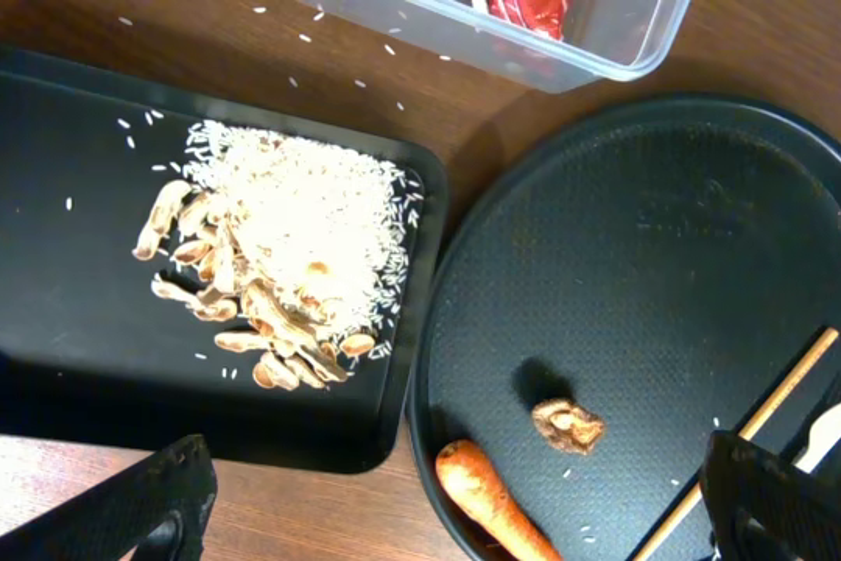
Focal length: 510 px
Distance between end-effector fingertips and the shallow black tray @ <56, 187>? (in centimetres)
29.7
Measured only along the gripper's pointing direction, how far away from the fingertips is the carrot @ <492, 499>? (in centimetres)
15.1
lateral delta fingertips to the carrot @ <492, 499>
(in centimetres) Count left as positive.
-1.9
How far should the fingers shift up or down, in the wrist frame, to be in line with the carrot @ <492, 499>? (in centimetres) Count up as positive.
-18.8
